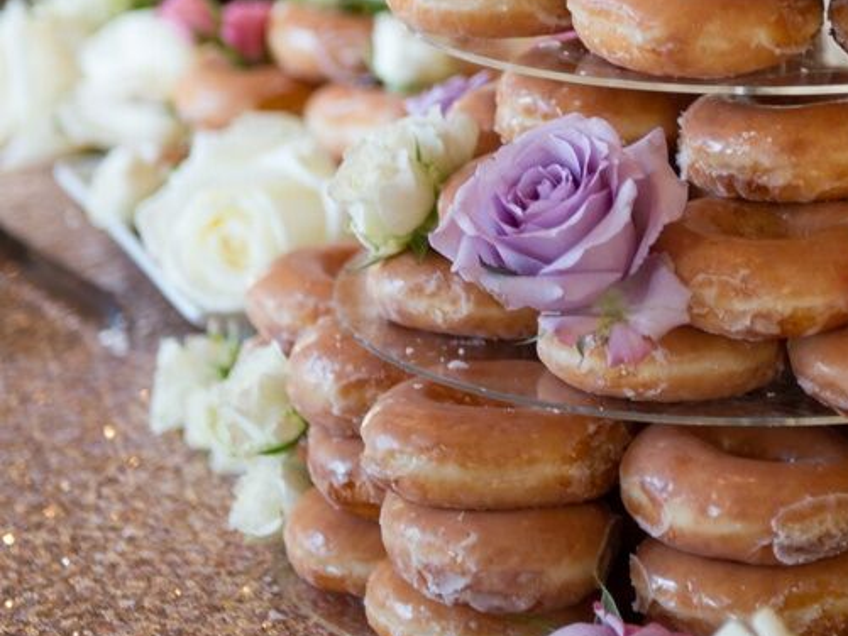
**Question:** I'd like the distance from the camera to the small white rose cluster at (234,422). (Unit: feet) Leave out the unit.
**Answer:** 4.5

